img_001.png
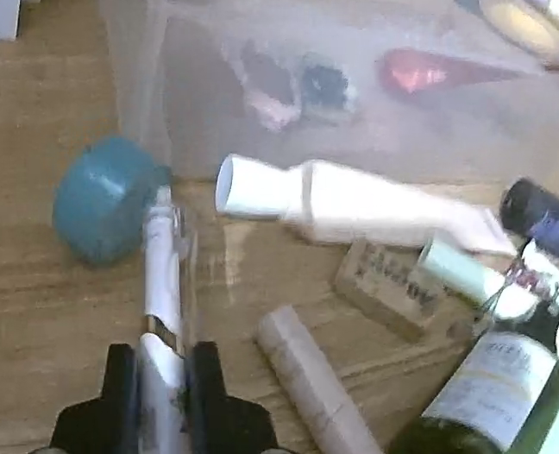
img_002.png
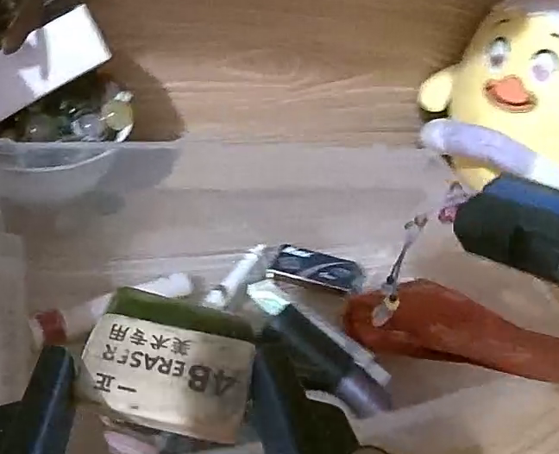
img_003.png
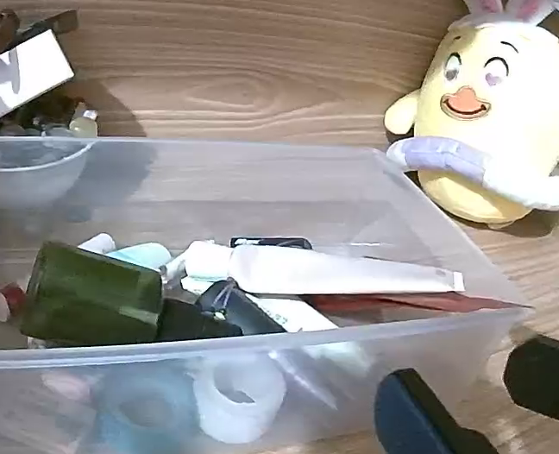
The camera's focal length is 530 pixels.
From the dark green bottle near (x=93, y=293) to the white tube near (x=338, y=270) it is 12.3cm.
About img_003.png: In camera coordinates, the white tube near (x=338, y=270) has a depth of 26.6cm.
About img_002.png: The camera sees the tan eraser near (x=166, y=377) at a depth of 11.5cm.
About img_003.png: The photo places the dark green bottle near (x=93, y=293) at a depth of 19.6cm.
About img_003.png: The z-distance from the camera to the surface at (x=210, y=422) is 18.6cm.
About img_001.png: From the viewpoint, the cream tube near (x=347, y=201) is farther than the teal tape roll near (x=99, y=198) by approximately 7.1cm.
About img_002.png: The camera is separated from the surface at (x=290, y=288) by 30.2cm.
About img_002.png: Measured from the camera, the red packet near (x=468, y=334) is 23.4cm away.
